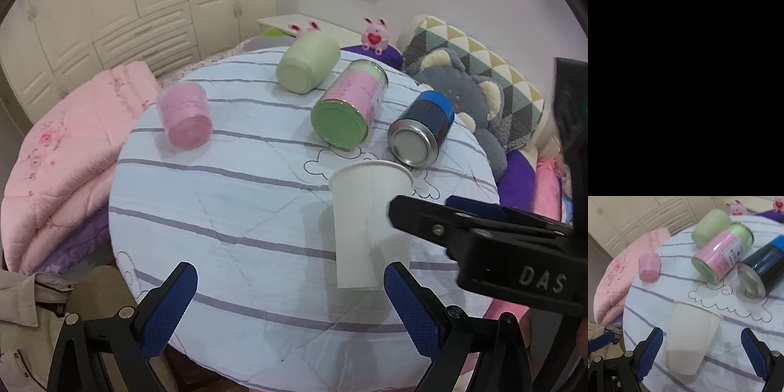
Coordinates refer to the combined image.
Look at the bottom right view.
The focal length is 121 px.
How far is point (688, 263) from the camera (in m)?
0.300
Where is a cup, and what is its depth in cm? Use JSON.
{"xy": [690, 338], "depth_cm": 13.3}
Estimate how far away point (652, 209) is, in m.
1.327
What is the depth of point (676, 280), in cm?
28.3
